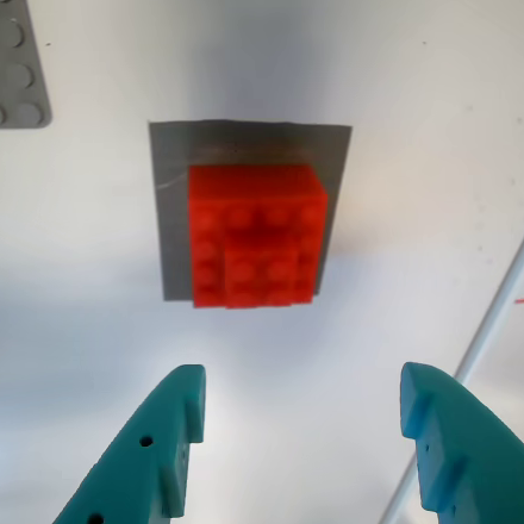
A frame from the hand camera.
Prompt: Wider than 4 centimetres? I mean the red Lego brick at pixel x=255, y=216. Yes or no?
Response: No

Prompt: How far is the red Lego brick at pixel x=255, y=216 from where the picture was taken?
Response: Around 8.7 centimetres

